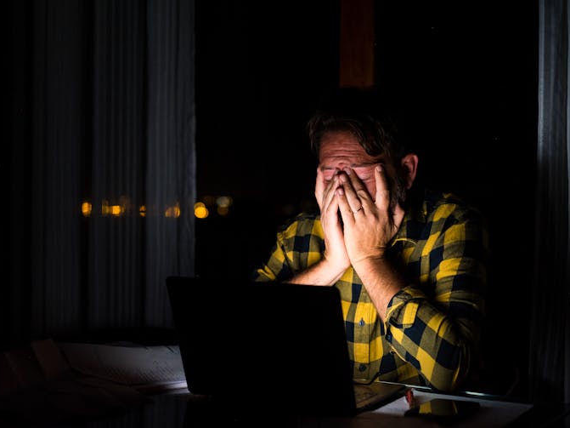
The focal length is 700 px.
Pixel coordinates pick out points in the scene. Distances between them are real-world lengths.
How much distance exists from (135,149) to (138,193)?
161mm

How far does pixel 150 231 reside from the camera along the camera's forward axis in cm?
254

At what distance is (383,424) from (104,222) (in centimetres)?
158

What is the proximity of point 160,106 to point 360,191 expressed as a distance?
105 cm

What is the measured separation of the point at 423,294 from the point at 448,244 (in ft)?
0.80

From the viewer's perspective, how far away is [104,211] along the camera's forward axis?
240 centimetres

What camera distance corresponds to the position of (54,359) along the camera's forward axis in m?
1.45

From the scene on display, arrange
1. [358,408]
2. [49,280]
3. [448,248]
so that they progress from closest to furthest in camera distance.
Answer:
[358,408] → [448,248] → [49,280]

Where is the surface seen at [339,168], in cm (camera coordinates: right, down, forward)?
(14, -12, 184)

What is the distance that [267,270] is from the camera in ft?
6.66

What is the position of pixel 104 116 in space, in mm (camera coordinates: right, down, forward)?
(-615, -329, 2376)

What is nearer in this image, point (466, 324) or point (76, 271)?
point (466, 324)

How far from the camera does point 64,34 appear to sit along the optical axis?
7.39 feet

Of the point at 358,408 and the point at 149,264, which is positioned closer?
the point at 358,408

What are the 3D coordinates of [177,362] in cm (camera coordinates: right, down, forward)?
(-23, 32, 150)

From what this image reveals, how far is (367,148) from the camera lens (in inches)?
71.8

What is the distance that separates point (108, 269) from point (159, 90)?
67cm

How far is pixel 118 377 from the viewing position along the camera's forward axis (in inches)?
56.4

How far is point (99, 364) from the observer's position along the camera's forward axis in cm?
149

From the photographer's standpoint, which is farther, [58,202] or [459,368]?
[58,202]

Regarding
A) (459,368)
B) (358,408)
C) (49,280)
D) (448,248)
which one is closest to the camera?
(358,408)

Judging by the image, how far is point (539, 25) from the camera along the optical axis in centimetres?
186

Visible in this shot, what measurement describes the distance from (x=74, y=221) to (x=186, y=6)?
0.89 m
